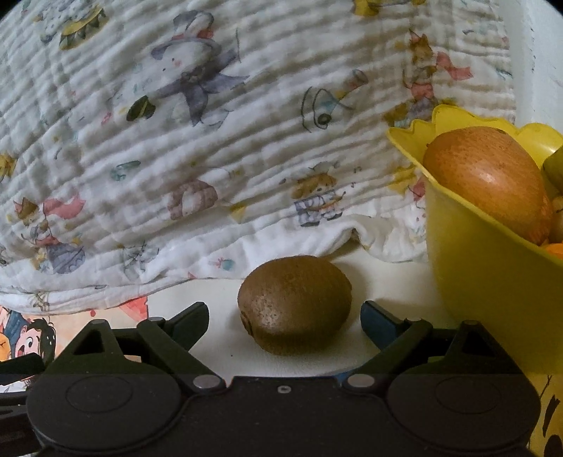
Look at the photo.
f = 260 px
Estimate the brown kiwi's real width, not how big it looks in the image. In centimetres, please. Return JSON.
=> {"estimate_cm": 6.4}
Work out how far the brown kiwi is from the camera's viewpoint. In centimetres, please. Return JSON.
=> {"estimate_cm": 13.1}
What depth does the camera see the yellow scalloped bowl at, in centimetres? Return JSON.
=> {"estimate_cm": 7.7}
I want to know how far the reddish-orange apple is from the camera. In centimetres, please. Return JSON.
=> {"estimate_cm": 8.6}
